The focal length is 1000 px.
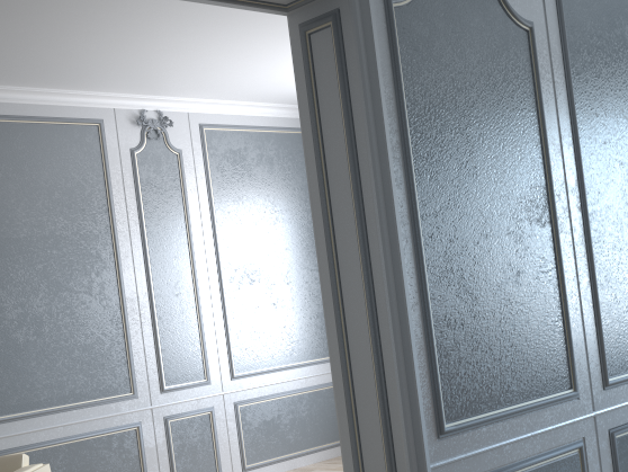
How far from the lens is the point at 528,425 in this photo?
3487mm

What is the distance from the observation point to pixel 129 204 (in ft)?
22.3

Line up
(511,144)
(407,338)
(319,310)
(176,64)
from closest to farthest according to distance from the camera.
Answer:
1. (407,338)
2. (511,144)
3. (176,64)
4. (319,310)

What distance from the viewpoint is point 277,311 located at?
7.50m

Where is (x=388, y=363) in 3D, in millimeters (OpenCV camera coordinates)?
(237, 402, 3131)

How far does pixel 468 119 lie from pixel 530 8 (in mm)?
641

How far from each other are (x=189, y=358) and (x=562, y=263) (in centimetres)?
376

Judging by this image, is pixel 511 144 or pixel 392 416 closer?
pixel 392 416

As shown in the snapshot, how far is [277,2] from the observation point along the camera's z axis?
3245 millimetres

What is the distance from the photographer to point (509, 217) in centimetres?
356

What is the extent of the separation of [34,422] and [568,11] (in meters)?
4.01

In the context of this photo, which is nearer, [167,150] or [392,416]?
[392,416]

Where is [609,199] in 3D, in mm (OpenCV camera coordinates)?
(1210, -149, 4027)

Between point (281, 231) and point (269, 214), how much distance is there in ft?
0.54

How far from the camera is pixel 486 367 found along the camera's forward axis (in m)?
3.37

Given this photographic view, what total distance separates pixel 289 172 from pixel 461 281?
452 centimetres

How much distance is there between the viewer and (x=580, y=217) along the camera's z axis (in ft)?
12.7

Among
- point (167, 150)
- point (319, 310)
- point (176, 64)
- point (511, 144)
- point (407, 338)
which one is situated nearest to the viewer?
point (407, 338)

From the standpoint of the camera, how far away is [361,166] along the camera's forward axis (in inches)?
125

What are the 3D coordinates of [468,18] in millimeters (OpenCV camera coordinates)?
(548, -765, 3543)

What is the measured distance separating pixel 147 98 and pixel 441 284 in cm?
412

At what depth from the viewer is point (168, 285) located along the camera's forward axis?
6.90m

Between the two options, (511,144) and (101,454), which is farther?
(101,454)
